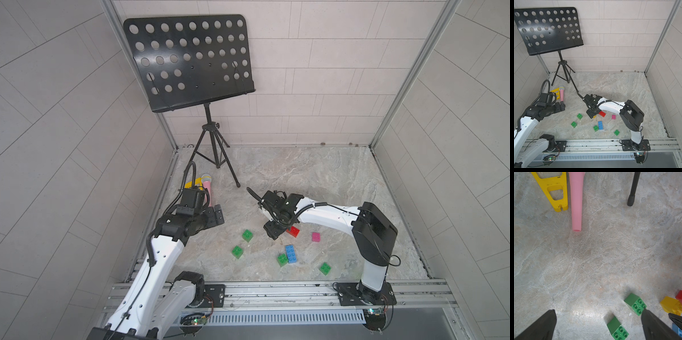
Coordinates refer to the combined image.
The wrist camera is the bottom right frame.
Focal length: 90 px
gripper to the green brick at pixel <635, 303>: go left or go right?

right

